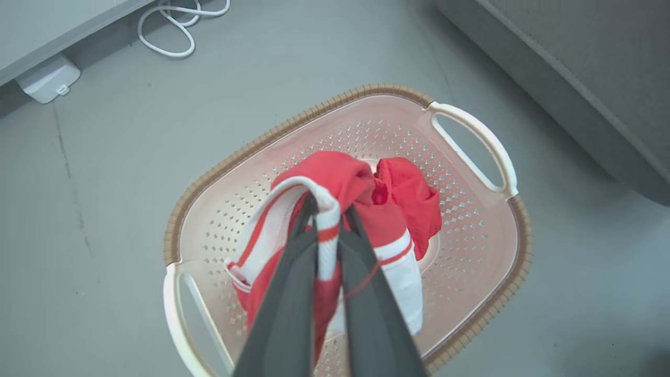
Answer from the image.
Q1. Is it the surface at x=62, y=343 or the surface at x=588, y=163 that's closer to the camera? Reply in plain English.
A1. Pretty sure it's the surface at x=62, y=343.

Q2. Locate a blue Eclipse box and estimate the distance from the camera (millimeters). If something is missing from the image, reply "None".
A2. None

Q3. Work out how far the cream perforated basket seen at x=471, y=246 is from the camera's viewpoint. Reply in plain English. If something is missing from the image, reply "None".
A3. About 270 millimetres.

